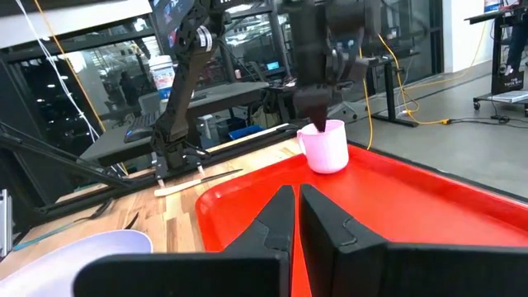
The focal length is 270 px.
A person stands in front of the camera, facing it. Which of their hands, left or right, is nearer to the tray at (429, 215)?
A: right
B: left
B
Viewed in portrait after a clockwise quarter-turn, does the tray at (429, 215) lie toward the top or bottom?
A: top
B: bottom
B
